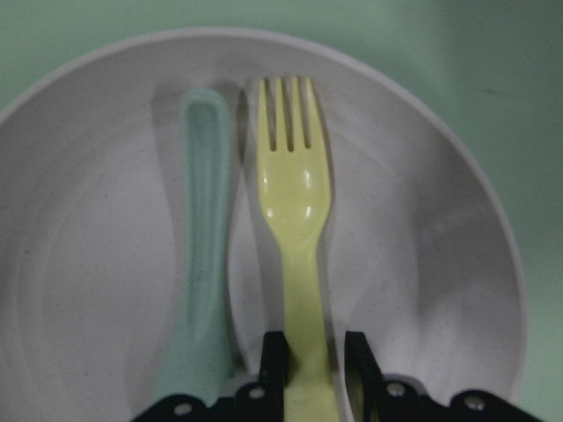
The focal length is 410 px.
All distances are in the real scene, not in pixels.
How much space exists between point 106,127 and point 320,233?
82mm

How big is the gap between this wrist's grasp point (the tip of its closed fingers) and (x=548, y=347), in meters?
0.093

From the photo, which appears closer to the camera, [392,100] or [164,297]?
[392,100]

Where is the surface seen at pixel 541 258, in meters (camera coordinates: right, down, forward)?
(0.099, 0.018, 0.156)

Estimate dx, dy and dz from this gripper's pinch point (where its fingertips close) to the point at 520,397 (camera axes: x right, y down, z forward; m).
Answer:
(0.083, 0.017, 0.002)

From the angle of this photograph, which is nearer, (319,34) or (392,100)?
(392,100)

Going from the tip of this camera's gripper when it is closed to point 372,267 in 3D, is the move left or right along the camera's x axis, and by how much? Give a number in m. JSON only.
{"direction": "right", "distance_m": 0.021}

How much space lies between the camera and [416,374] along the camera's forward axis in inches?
6.25

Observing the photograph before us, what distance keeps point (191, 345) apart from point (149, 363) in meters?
0.019

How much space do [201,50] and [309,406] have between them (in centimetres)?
12.9

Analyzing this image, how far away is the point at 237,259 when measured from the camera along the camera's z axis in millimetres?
151

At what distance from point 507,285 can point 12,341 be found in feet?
0.574

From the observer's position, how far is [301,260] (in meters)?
0.146

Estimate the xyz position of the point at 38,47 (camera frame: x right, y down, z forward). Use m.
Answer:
(-0.087, -0.058, 0.144)

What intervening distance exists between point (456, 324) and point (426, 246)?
0.108 ft

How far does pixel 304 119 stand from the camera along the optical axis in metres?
0.140

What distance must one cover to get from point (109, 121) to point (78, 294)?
2.54 inches

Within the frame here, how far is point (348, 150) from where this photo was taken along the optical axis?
14.5 cm

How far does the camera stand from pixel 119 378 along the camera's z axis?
0.509ft

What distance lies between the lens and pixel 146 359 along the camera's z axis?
6.08 inches

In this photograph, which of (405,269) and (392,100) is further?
(405,269)

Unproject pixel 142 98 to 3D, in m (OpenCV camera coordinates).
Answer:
(-0.046, -0.038, 0.135)

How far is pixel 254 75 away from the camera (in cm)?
13.6

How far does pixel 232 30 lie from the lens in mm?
123
